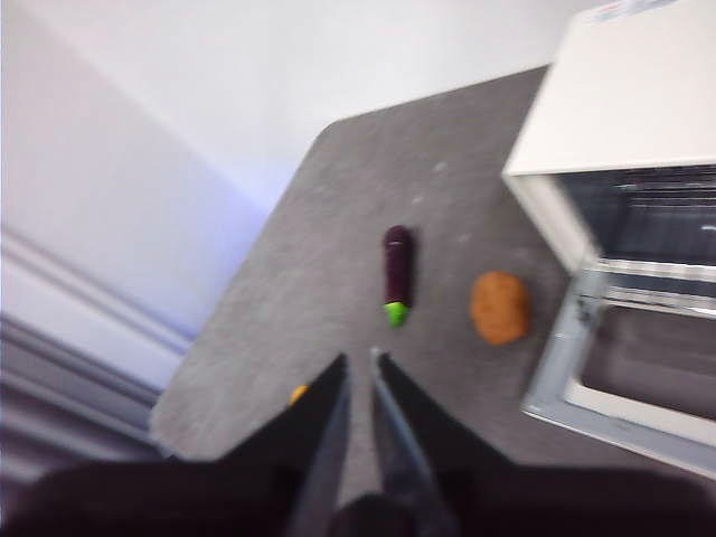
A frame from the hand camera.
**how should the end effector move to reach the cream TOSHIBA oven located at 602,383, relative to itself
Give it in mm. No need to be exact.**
The hand-frame displacement from the fingertips to the cream TOSHIBA oven located at 602,383 is 225 millimeters to the right, 206 millimeters down and 294 millimeters forward.

